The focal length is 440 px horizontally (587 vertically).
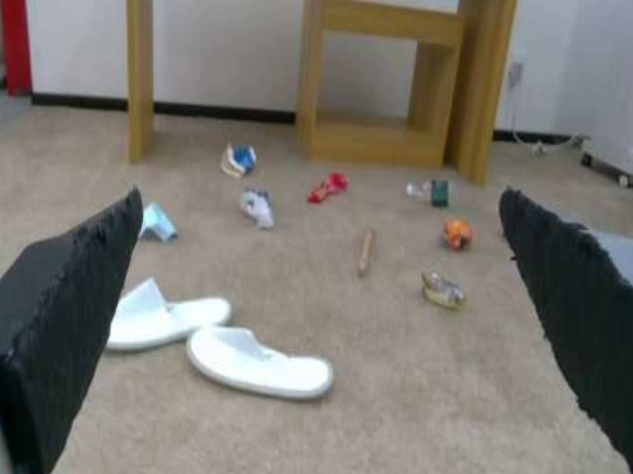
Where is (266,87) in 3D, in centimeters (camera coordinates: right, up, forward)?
(-24.6, 54.7, 207.2)

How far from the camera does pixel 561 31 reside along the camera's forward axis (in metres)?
2.30

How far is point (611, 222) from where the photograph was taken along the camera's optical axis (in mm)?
1614

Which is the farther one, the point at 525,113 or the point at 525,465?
the point at 525,113

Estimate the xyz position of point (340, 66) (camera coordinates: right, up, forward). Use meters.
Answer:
(0.114, 0.627, 2.103)

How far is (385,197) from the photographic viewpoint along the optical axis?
4.948ft

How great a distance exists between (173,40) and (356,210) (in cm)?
114.2

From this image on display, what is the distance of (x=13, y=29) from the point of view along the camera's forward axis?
1.88 metres

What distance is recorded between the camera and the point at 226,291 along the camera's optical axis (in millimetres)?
940

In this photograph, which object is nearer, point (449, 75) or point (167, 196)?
point (167, 196)

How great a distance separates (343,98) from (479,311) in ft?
4.34

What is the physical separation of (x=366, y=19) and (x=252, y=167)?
60.0cm

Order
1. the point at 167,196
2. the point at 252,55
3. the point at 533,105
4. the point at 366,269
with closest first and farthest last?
the point at 366,269 < the point at 167,196 < the point at 252,55 < the point at 533,105

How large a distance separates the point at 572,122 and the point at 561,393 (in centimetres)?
201.5

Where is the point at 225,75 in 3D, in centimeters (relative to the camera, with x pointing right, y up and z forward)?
(-43.5, 57.9, 201.9)

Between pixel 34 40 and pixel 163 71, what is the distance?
21.95 inches

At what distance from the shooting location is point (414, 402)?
2.509 ft

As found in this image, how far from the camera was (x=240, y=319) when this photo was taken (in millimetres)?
874

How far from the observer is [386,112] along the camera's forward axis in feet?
7.24

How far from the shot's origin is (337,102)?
214.7cm

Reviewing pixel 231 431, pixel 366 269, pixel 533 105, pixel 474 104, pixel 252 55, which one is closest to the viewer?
pixel 231 431

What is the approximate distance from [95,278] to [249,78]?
2.06 m

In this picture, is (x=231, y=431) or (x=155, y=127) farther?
(x=155, y=127)
